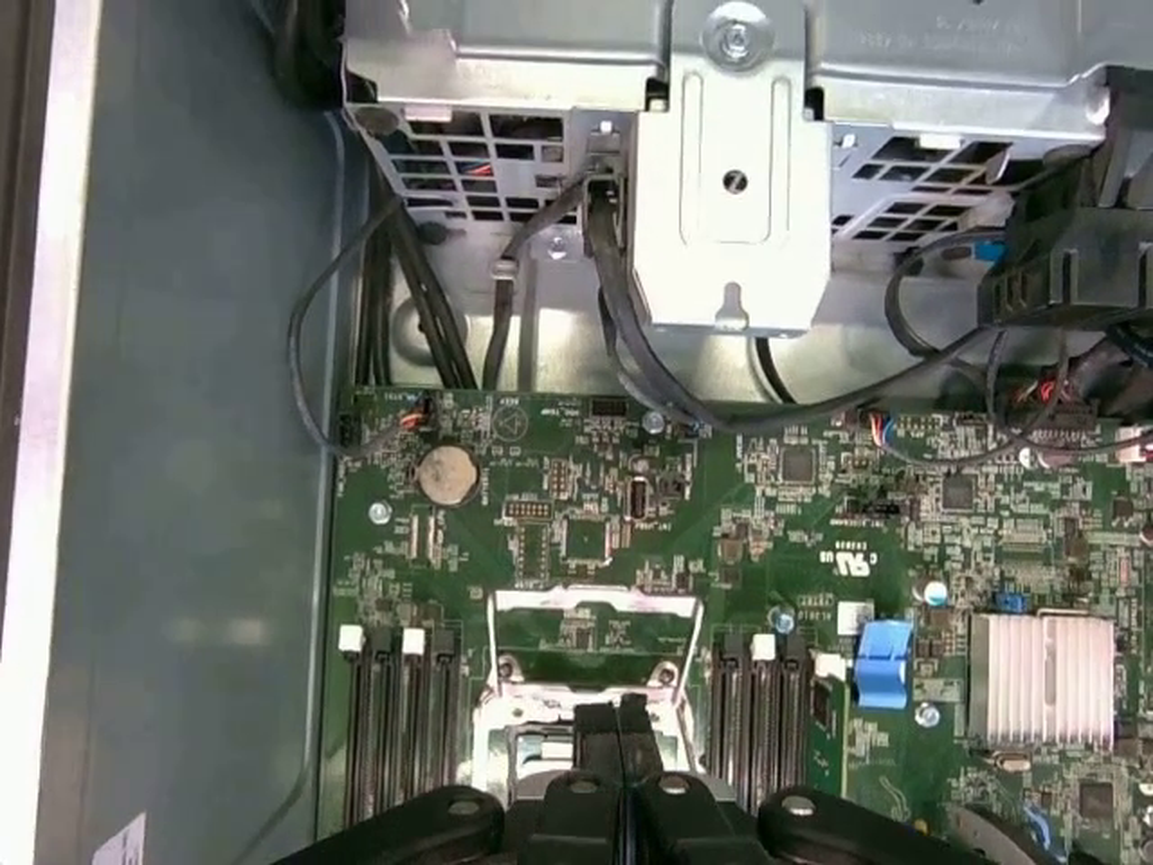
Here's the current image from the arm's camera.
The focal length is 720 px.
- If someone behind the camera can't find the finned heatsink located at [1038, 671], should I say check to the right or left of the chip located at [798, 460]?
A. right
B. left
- A
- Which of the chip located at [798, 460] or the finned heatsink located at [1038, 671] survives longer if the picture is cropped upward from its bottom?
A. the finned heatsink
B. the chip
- B
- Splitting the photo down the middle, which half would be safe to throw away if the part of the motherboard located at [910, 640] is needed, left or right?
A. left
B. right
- A
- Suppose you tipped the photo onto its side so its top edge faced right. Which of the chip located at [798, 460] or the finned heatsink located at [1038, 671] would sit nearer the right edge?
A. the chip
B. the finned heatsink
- A
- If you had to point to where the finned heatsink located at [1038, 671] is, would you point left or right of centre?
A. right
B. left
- A
